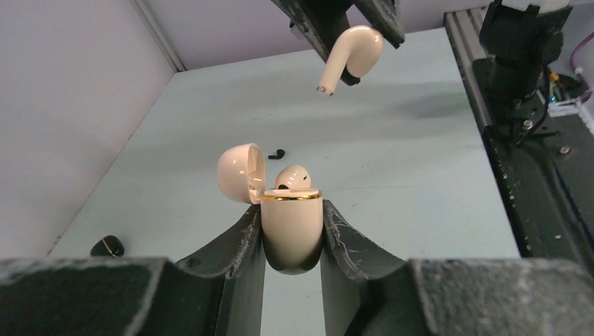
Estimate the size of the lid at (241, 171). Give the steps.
Actual size ≈ 2.0 cm
Edge pixels: (241, 145), (241, 201)
Apparent size = 201 - 145 = 56 px
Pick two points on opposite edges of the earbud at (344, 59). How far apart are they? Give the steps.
Actual size ≈ 1.6 cm
Edge pixels: (330, 52), (368, 71)
Apparent size = sqrt((368 - 330)^2 + (71 - 52)^2) = 42 px
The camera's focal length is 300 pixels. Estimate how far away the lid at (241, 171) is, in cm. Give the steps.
Depth = focal length * actual size / apparent size = 300 * 2.0 / 56 = 10.7 cm
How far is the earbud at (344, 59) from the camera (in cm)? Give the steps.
Depth = focal length * actual size / apparent size = 300 * 1.6 / 42 = 11.4 cm
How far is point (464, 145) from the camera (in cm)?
44.4
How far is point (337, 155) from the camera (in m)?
0.494
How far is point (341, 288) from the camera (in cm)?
6.5
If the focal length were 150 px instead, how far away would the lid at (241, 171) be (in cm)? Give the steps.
Depth = focal length * actual size / apparent size = 150 * 2.0 / 56 = 5.4 cm
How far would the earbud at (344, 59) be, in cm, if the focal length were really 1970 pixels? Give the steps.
Depth = focal length * actual size / apparent size = 1970 * 1.6 / 42 = 75.0 cm
